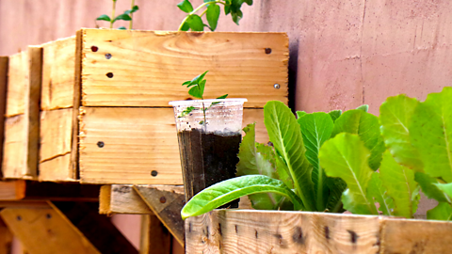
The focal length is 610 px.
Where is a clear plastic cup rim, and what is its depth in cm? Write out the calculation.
Pixel: (205, 101)
Edge pixels: (169, 103), (247, 100)
Apparent size = sqrt((247 - 169)^2 + (103 - 100)^2) = 78 px
True size: about 8.2 cm
Depth = focal length * true size / apparent size = 610 * 8.2 / 78 = 64.1 cm
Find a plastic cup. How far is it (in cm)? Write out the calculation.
Pixel: (208, 141)
Edge pixels: (203, 188), (212, 100)
Apparent size = sqrt((212 - 203)^2 + (188 - 100)^2) = 88 px
True size: about 9.4 cm
Depth = focal length * true size / apparent size = 610 * 9.4 / 88 = 65.2 cm
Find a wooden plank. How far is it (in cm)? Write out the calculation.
Pixel: (182, 63)
Edge pixels: (82, 67), (285, 65)
Apparent size = sqrt((285 - 82)^2 + (67 - 65)^2) = 203 px
True size: about 31.1 cm
Depth = focal length * true size / apparent size = 610 * 31.1 / 203 = 93.5 cm
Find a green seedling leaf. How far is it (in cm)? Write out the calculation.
Pixel: (236, 192)
Edge pixels: (184, 206), (285, 185)
Apparent size = sqrt((285 - 184)^2 + (206 - 185)^2) = 103 px
True size: about 9.0 cm
Depth = focal length * true size / apparent size = 610 * 9.0 / 103 = 53.3 cm
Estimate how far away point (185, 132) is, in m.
0.650
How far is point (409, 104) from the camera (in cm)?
44.9
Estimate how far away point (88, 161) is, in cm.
92.2
